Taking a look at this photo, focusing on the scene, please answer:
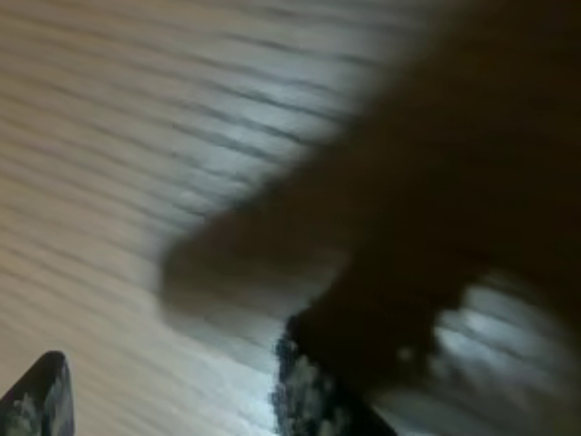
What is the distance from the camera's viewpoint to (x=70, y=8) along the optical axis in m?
0.087

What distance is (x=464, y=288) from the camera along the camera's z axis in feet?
0.270

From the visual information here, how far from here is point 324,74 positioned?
0.077 meters

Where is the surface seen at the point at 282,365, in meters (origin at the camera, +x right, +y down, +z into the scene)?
(-0.002, 0.022, 0.098)

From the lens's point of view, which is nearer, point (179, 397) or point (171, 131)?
point (171, 131)

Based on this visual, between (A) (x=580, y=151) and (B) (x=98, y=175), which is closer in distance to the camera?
(A) (x=580, y=151)

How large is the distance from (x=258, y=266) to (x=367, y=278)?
15 millimetres

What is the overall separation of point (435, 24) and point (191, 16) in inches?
1.17

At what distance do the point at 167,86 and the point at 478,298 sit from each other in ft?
0.155

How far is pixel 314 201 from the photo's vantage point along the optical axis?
85mm

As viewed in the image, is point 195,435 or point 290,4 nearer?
point 290,4

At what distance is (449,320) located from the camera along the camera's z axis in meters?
0.085

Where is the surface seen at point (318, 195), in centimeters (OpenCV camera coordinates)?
(0.3, -0.3, 8.5)

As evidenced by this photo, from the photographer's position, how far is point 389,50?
0.074 metres

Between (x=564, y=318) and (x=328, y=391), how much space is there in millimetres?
28

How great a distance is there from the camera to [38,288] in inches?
4.50

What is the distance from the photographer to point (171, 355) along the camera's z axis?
10.7cm

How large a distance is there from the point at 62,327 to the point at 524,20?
91mm

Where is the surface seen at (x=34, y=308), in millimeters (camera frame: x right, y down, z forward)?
(-49, 17, 117)

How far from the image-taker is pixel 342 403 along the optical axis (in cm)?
7.8
